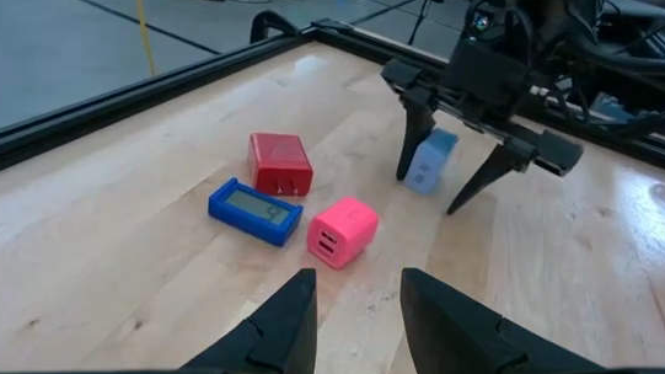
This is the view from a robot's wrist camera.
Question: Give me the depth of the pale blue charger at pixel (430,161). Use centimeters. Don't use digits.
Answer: Thirty-six centimetres.

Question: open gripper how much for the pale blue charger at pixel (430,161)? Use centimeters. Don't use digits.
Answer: Three centimetres.

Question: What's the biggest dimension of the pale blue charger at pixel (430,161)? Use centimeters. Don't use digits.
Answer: Six centimetres.

